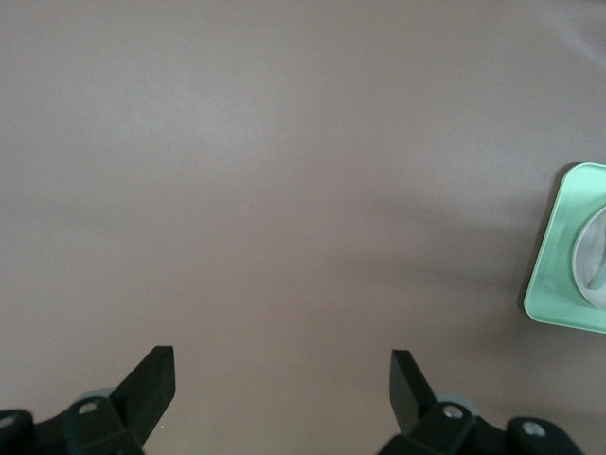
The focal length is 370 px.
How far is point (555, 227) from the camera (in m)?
0.583
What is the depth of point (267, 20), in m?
0.537
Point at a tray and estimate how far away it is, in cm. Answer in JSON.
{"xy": [555, 274], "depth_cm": 59.6}
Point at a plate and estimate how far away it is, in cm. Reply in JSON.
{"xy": [587, 249], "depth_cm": 57.7}
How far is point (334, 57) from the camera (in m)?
0.545
